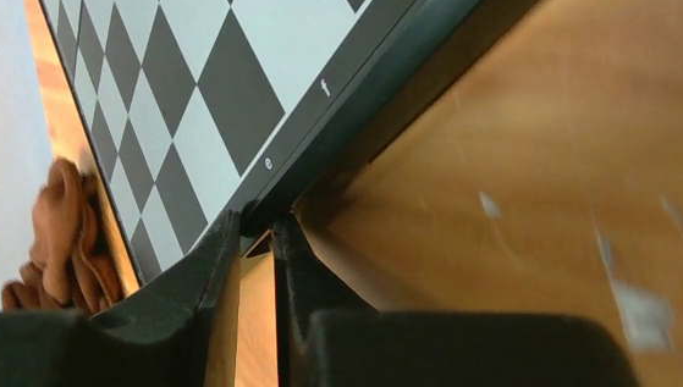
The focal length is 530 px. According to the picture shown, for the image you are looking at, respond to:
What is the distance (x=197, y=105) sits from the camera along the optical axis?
0.555 feet

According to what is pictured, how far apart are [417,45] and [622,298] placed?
53 millimetres

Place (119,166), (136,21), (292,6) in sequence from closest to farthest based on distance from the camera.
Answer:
1. (292,6)
2. (136,21)
3. (119,166)

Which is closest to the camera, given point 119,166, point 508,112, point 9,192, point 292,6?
point 508,112

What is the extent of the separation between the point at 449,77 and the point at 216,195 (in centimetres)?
9.4

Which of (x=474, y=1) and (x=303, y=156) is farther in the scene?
(x=303, y=156)

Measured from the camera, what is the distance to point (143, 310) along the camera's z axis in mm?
79

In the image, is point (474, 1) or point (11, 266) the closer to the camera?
point (474, 1)

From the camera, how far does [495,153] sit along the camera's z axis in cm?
10.1

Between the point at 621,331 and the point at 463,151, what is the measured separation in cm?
4.0

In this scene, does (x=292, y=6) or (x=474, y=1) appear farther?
(x=292, y=6)

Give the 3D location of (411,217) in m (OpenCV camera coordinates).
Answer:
(0.015, 0.005, 0.121)

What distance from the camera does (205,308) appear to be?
8.1 cm

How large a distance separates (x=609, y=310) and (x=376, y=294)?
0.060 metres

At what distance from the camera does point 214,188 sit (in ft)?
0.554

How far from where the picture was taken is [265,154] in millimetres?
140

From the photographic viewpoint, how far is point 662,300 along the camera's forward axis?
0.265ft

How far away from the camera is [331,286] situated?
9.4 cm

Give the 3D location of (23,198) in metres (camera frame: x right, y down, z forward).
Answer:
(-0.314, 0.006, 0.487)

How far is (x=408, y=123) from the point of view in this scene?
113 millimetres

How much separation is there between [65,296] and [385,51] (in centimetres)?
34.8

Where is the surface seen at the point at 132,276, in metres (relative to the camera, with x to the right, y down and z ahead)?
(-0.132, 0.052, 0.322)

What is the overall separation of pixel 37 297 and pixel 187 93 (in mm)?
289
